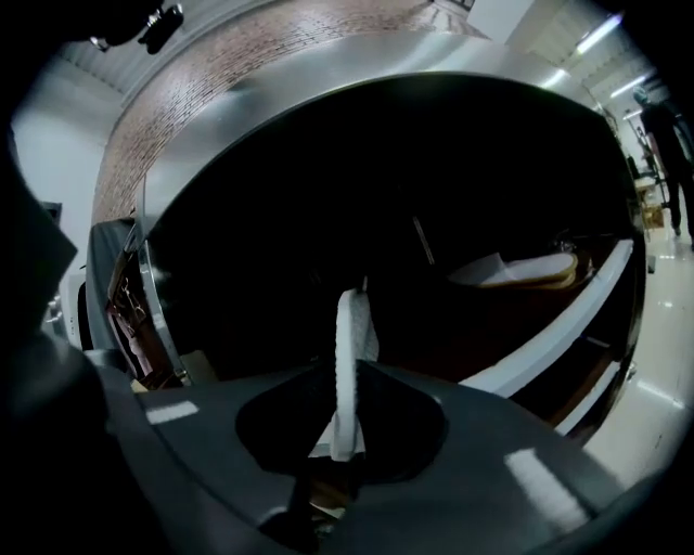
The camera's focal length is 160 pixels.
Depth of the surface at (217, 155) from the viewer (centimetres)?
about 6.9 cm
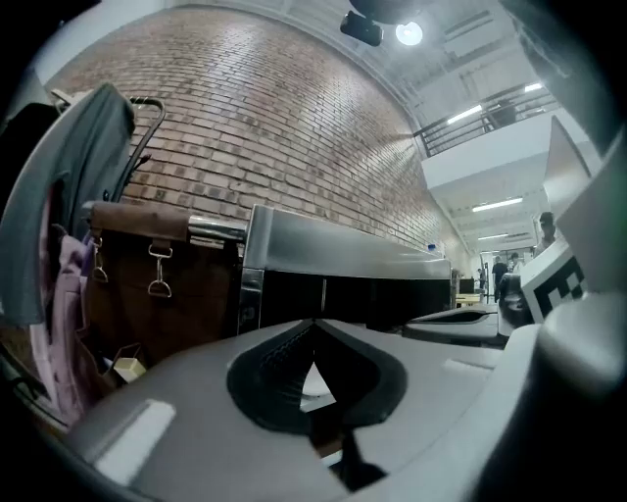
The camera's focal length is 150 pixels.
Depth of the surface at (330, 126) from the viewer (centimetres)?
about 93.8 cm
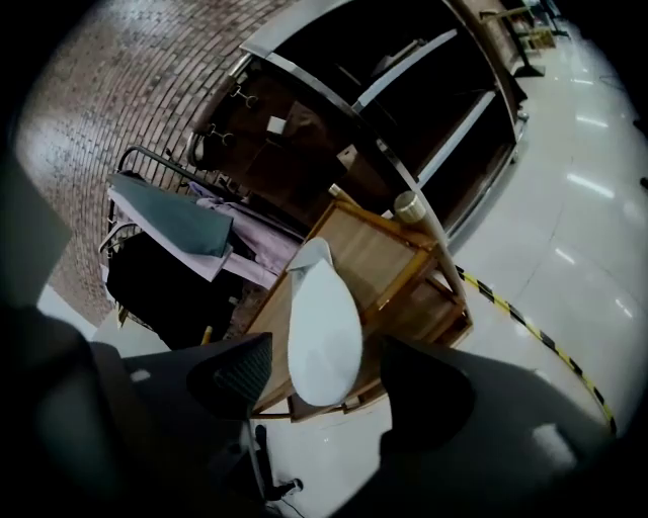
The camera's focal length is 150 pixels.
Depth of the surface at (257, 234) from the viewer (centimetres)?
about 44.2 cm
